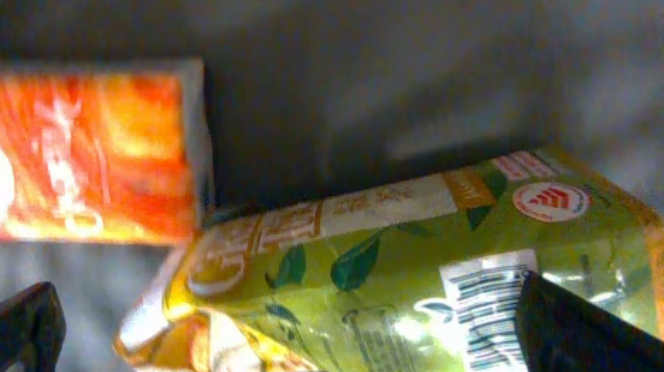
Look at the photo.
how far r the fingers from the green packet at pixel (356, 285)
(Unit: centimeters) 1.8 cm
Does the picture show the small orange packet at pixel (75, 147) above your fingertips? yes
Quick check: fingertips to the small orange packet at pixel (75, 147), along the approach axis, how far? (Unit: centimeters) 4.4 cm
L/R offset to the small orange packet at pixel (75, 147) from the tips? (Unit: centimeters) left: 6.1 cm
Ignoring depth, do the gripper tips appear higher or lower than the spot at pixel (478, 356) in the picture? higher
